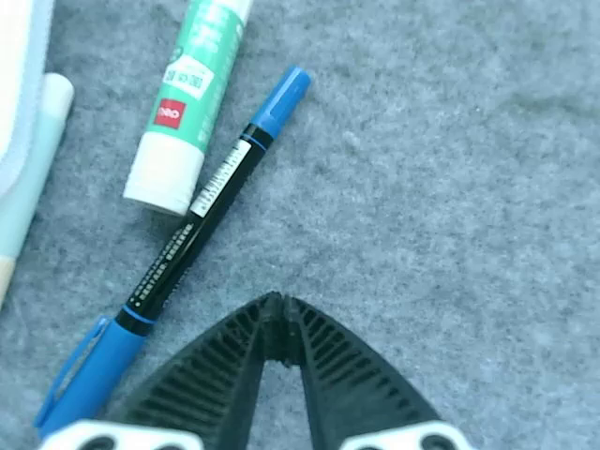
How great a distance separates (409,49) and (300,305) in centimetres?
9.8

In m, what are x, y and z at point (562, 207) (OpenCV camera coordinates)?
(0.084, -0.006, 0.143)

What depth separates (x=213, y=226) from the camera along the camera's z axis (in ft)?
0.44

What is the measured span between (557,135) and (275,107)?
97mm

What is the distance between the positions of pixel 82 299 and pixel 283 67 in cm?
10.3

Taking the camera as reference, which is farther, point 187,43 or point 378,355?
point 187,43

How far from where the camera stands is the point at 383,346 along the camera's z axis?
136 mm

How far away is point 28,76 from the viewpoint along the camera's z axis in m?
0.13

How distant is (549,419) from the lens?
0.13m

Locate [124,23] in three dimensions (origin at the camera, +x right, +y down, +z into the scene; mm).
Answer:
(-67, -72, 151)

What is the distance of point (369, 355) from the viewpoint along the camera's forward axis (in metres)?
0.10

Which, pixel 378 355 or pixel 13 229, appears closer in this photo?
pixel 378 355

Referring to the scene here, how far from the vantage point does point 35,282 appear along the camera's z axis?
139mm

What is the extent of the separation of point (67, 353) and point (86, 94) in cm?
8.7

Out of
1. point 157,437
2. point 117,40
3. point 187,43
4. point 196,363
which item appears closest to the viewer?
point 157,437

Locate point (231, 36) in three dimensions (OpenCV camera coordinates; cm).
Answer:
(-2.6, -6.1, 13.6)

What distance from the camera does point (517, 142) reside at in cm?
14.6

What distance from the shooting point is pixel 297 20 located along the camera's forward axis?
0.15 meters

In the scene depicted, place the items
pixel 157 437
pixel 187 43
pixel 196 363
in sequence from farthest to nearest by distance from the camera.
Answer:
pixel 187 43 > pixel 196 363 > pixel 157 437

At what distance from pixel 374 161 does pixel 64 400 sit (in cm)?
12.1

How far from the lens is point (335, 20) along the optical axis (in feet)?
0.50

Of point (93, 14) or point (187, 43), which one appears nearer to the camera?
point (187, 43)

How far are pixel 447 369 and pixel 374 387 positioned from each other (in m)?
0.06
